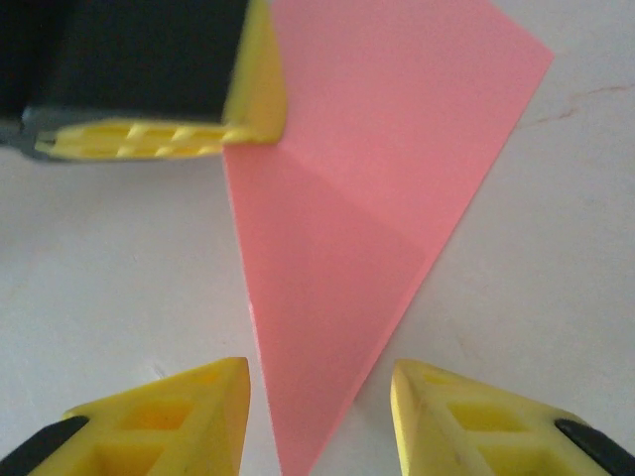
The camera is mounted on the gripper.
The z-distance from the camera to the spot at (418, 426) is 7.2 centimeters.
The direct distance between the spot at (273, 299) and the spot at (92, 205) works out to 10.0 centimeters.
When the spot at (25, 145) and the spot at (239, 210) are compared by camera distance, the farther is the spot at (239, 210).
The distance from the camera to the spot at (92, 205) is 18.1 centimeters.
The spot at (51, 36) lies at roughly 7.2 centimeters from the camera.
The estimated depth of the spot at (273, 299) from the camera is 15.4 centimeters.
